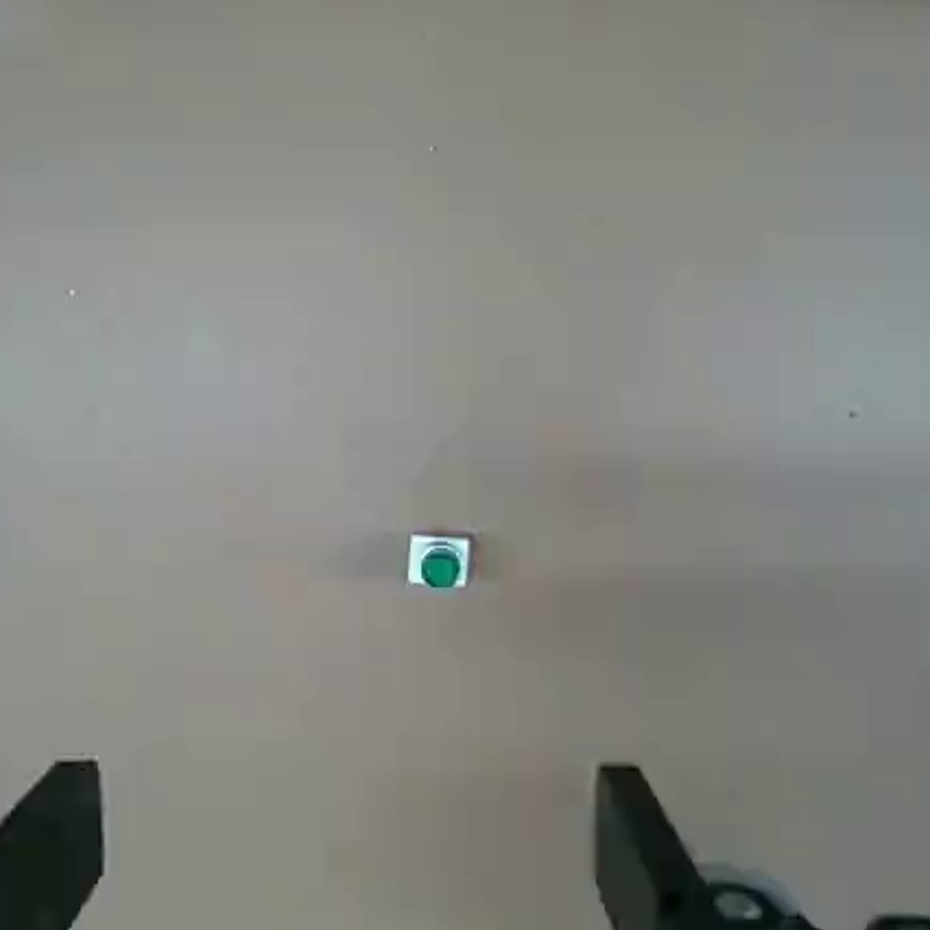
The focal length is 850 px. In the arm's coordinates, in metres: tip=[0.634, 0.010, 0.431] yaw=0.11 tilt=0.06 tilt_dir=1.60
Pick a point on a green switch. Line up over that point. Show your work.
Green switch: pixel (439, 566)
Where the gripper would land: (394, 535)
Error right in the picture ≈ 0.029 m
Error up in the picture ≈ -0.011 m
Picture right, in the arm's axes = (cos(yaw), sin(yaw)) = (cos(0.11), sin(0.11)) = (0.994, 0.110)
Picture up, in the arm's axes = (-sin(yaw), cos(yaw)) = (-0.110, 0.994)
Move = error right · picture right + error up · picture up = 0.029 · (0.994, 0.110) + (-0.011) · (-0.110, 0.994) = (0.030, -0.008) m
New position = tip + move = (0.634, 0.010) + (0.030, -0.008) = (0.664, 0.002) m
Length of the move = √(0.030² + (-0.008)²) = 0.031 m
Lined up already (within 0.02 m)? 0.031 ≥ 0.02, so no
